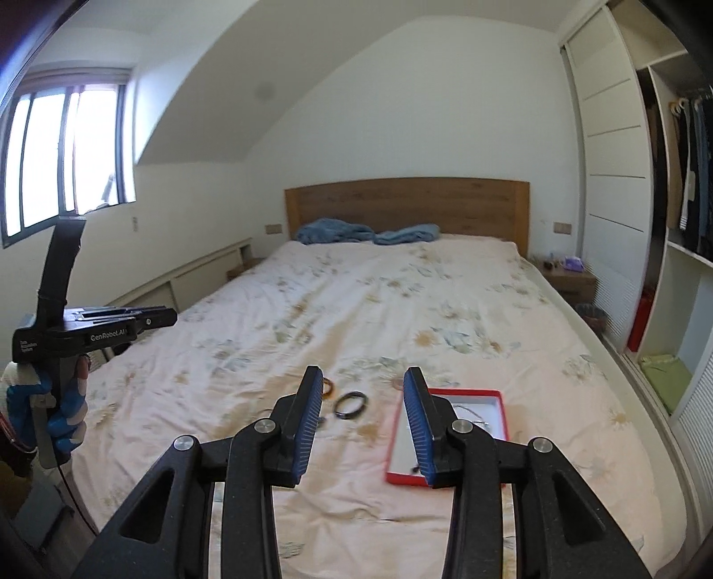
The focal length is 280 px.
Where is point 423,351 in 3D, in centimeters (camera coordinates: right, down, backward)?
(15.9, 12.6, -70.6)

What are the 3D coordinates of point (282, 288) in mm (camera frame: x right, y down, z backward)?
(-376, -69, -1245)

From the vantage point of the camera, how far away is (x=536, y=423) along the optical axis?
424 millimetres

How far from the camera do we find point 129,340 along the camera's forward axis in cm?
15.6

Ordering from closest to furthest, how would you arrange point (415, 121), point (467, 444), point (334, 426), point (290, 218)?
point (467, 444), point (334, 426), point (415, 121), point (290, 218)

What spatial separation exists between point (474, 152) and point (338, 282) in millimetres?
1359

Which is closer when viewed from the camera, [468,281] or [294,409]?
[294,409]

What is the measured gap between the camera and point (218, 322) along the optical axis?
0.976 meters

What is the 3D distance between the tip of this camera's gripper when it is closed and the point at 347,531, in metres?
0.342

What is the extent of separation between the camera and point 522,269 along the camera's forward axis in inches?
51.13

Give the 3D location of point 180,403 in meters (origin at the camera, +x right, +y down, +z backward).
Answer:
(-0.447, 0.245, -0.534)

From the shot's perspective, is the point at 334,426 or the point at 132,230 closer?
the point at 334,426

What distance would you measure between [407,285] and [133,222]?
160.5 cm

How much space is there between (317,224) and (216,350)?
1206mm

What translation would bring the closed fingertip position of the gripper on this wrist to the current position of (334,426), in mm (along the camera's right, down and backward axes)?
(-58, 208, -380)

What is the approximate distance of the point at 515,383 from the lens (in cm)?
53.6

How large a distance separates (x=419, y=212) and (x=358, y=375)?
1.505m

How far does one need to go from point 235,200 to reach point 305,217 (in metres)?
0.661

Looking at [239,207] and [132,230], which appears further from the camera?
[239,207]

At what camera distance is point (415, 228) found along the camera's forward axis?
64.59 inches

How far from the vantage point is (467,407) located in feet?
1.662

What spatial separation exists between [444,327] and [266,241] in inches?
77.69

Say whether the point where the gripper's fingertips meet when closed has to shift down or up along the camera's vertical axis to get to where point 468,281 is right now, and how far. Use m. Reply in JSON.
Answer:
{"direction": "up", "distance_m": 0.138}

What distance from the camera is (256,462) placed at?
0.062 meters

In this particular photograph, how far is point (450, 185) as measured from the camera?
1715mm

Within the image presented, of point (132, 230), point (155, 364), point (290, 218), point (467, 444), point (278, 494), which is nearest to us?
point (467, 444)

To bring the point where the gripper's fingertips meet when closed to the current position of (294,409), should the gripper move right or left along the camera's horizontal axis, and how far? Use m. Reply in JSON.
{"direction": "left", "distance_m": 0.025}
